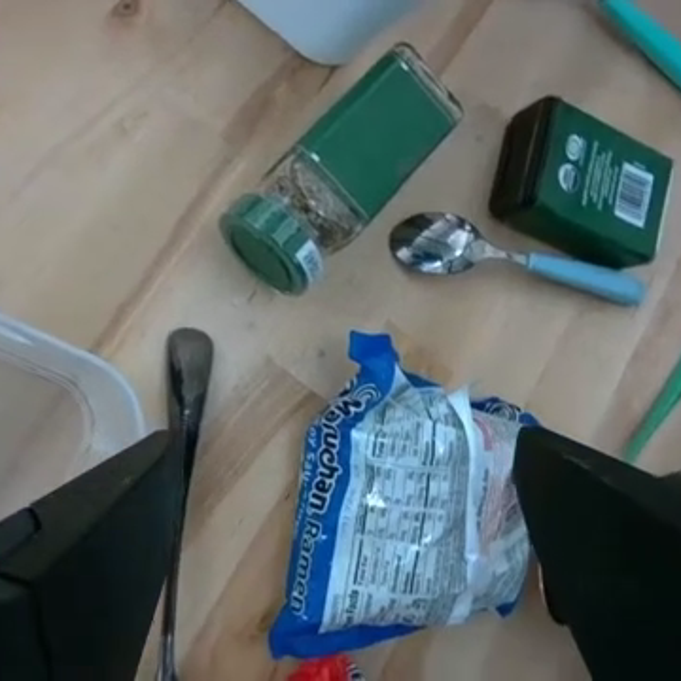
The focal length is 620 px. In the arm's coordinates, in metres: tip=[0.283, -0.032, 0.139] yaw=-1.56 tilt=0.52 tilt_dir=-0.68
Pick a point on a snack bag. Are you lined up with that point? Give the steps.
Snack bag: at (409, 557)
Going straight down, the gripper lands at: (195, 408)
Gap right in the image: about 0.074 m
Gap up in the image: about -0.055 m
Image right, in the arm's axes = (cos(yaw), sin(yaw)) = (cos(-1.56), sin(-1.56)) = (0.011, -1.000)
Image up, in the arm's axes = (-sin(yaw), cos(yaw)) = (1.000, 0.011)
Move = gap right * image right + gap up * image up = 0.074 * (0.011, -1.000) + (-0.055) * (1.000, 0.011) = (-0.054, -0.075) m
Target = tip + move = (0.283, -0.032) + (-0.054, -0.075) = (0.229, -0.107) m
Length of the move = sqrt((-0.054)^2 + (-0.075)^2) = 0.092 m
Lined up (within 0.02 m)? 0.092 >= 0.02, so no
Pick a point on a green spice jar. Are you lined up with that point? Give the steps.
Green spice jar: at (341, 171)
Going straight down, the gripper lands at: (195, 408)
Gap right in the image: about 0.049 m
Gap up in the image: about 0.092 m
Image right, in the arm's axes = (cos(yaw), sin(yaw)) = (cos(-1.56), sin(-1.56)) = (0.011, -1.000)
Image up, in the arm's axes = (-sin(yaw), cos(yaw)) = (1.000, 0.011)
Move = gap right * image right + gap up * image up = 0.049 * (0.011, -1.000) + 0.092 * (1.000, 0.011) = (0.093, -0.048) m
Target = tip + move = (0.283, -0.032) + (0.093, -0.048) = (0.376, -0.080) m
Length of the move = sqrt(0.093^2 + (-0.048)^2) = 0.105 m
Lined up (within 0.02 m)? 0.105 >= 0.02, so no
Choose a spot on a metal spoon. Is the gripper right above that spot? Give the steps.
Metal spoon: at (190, 347)
Going straight down, the gripper lands at: (195, 408)
Gap right in the image: about -0.002 m
Gap up in the image: about 0.025 m
Image right, in the arm's axes = (cos(yaw), sin(yaw)) = (cos(-1.56), sin(-1.56)) = (0.011, -1.000)
Image up, in the arm's axes = (-sin(yaw), cos(yaw)) = (1.000, 0.011)
Move = gap right * image right + gap up * image up = -0.002 * (0.011, -1.000) + 0.025 * (1.000, 0.011) = (0.025, 0.002) m
Target = tip + move = (0.283, -0.032) + (0.025, 0.002) = (0.308, -0.030) m
Length of the move = sqrt(0.025^2 + 0.002^2) = 0.025 m
Lined up (within 0.02 m)? 0.025 >= 0.02, so no
